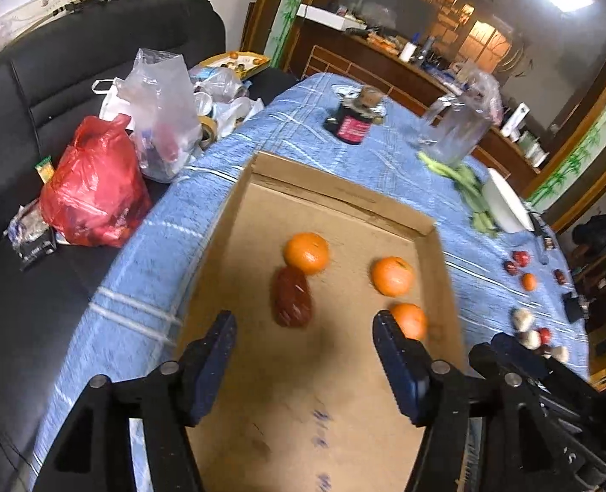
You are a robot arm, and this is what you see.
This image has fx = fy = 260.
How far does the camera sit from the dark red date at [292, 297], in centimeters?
Around 17 centimeters.
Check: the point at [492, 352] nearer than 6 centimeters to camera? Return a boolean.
false
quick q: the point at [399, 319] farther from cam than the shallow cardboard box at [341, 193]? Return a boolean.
false
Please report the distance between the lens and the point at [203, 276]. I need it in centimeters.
The camera is 15 centimeters from the point at [203, 276].
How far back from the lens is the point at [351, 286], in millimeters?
The point at [351, 286] sits about 218 millimeters away.
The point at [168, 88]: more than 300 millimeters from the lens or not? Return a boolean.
true
